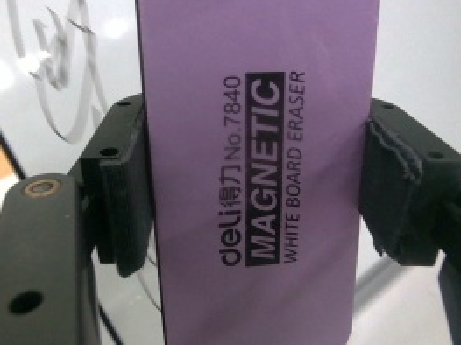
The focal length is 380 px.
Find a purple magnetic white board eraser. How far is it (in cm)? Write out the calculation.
Location: (260, 16)
Edges: (151, 158), (360, 158)
Apparent span = 360 − 151 = 209 px
Real span ≈ 5.4 cm
Depth = focal length × real span / apparent span = 380 × 5.4 / 209 = 9.8 cm
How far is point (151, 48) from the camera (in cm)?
9.0
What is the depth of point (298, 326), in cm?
10.7
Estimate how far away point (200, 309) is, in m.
0.104
